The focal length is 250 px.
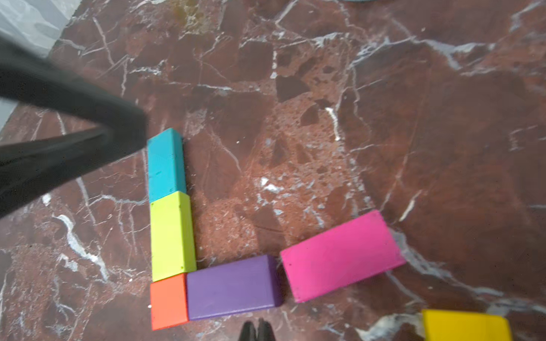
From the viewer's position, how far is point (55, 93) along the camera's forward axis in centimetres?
7.5

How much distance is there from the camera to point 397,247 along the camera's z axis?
14.6cm

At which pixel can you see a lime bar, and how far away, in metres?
(171, 236), 0.182 metres

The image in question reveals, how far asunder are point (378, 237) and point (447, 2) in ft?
0.530

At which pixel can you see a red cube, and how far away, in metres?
(170,301), 0.164 metres

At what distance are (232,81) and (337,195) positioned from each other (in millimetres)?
140

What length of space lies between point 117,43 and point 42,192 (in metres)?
0.331

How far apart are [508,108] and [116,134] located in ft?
0.656

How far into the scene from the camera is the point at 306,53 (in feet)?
0.711

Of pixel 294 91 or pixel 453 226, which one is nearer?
pixel 453 226

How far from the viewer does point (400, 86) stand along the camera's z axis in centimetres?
17.9

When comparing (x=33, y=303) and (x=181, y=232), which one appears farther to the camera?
(x=33, y=303)

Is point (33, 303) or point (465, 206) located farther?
point (33, 303)

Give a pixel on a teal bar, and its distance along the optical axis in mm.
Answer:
[166, 164], 208 mm

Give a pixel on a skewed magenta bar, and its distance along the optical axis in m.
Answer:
(340,255), 0.141 m

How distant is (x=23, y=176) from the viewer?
8.0 cm

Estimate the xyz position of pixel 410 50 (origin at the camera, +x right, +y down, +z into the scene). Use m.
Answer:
(0.093, -0.076, 0.186)

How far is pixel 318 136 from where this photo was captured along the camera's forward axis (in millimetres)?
187

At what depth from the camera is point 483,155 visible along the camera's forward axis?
0.487ft

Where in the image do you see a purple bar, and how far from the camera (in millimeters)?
[232,287], 153 millimeters

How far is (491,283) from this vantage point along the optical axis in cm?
12.8

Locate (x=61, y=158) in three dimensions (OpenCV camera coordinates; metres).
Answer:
(-0.077, -0.004, 0.086)
